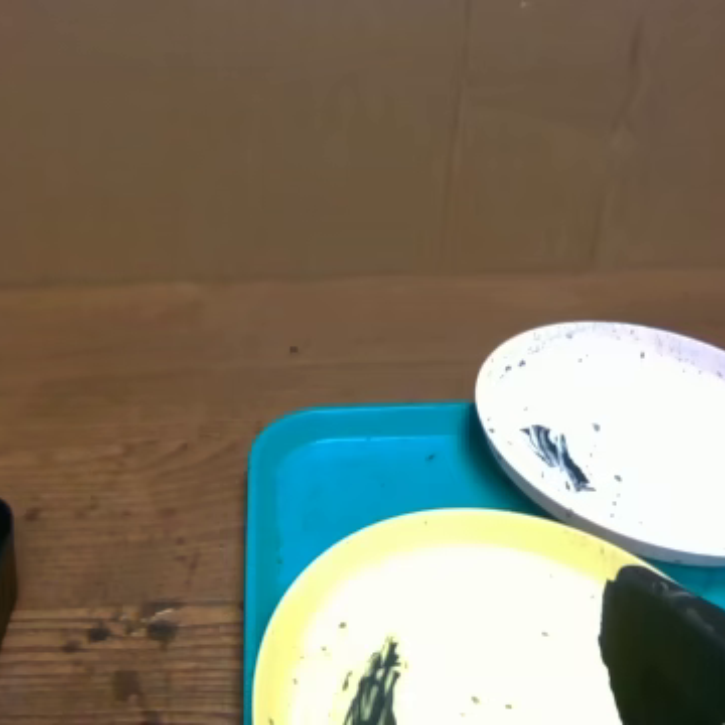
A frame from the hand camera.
### To bring the white plate at x=663, y=436 into line with the stationary gripper, toward which side of the picture should it be moved?
left

### Locate the white plate at x=663, y=436 first; is the tray at x=335, y=474 on its left or right side in the image?
left

### How should the yellow-green plate at x=464, y=625 be displaced, using the camera's left/right, up/down and forward/back directions, so that it sits where the tray at x=335, y=474 is? [inches] Count right and down and forward as positive.
(-1.9, -1.9, 3.7)

### Which way does the yellow-green plate at x=464, y=625 have to go in the picture to reach the white plate at x=663, y=436? Up or down?
up

